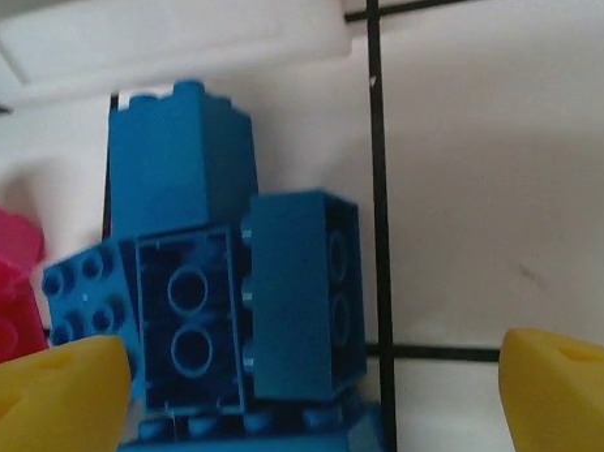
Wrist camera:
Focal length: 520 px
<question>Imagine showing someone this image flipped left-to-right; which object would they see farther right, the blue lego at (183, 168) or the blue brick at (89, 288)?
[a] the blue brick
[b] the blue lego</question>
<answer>a</answer>
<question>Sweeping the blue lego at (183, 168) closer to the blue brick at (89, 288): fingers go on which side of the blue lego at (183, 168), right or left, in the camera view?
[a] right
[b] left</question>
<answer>a</answer>
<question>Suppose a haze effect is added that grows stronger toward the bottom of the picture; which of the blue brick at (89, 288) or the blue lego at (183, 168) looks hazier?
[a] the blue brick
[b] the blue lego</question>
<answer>a</answer>
